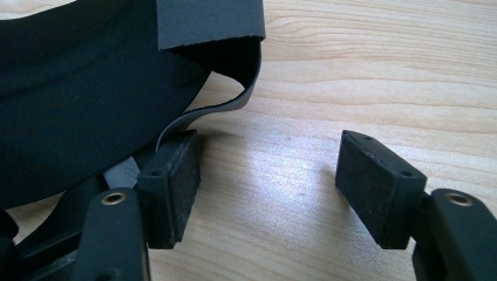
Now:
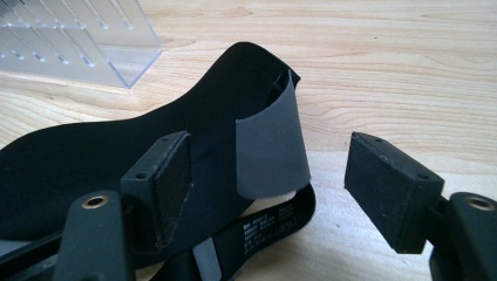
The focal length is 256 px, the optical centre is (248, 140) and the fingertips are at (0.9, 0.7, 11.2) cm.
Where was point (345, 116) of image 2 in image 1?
[293, 25]
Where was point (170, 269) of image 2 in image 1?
[71, 203]
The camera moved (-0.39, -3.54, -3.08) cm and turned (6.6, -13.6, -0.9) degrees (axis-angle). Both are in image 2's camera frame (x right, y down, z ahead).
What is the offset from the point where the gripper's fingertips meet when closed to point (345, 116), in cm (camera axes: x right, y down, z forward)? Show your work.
Same point in image 1: (293, 25)
Lens distortion: small
With the camera's turn undone = (293, 25) rotated by (-6.6, 13.6, 0.9) degrees = (358, 53)
Parallax in y = 53 - 116 = -63 px
Pixels from centre = 53 - 140 = -87 px
Depth = (focal length * move down - pixels from centre * move ahead) / parallax = (256 * (-3.54) - (-87) * (-3.08)) / (-63) = (-906.24 - 267.96) / (-63) = -1174.2 / (-63) = 18.6 cm
Right of the camera = (x - centre x) * depth / focal length = (345 - 248) * 18.6 / 256 = 7.0 cm
Down from the camera = (y - centre y) * depth / focal length = (116 - 140) * 18.6 / 256 = -1.7 cm
From the fingertips = (right, down, depth) - fingertips = (7.0, -1.7, 18.6) - (0.9, 0.7, 11.2) = (6.1, -2.4, 7.4) cm
Between the fingers? no
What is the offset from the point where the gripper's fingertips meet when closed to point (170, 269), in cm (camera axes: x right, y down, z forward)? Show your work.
Same point in image 1: (71, 203)
Lens distortion: small
With the camera's turn undone = (71, 203) rotated by (-6.6, 13.6, 0.9) degrees = (144, 223)
Parallax in y = 223 - 269 = -46 px
Pixels from centre = 223 - 140 = 83 px
Depth = (focal length * move down - pixels from centre * move ahead) / parallax = (256 * (-3.54) - 83 * (-3.08)) / (-46) = (-906.24 - (-255.64)) / (-46) = -650.6 / (-46) = 14.1 cm
Right of the camera = (x - centre x) * depth / focal length = (170 - 248) * 14.1 / 256 = -4.3 cm
Down from the camera = (y - centre y) * depth / focal length = (269 - 140) * 14.1 / 256 = 7.1 cm
From the fingertips = (right, down, depth) - fingertips = (-4.3, 7.1, 14.1) - (0.9, 0.7, 11.2) = (-5.2, 6.4, 2.9) cm
Between the fingers? no
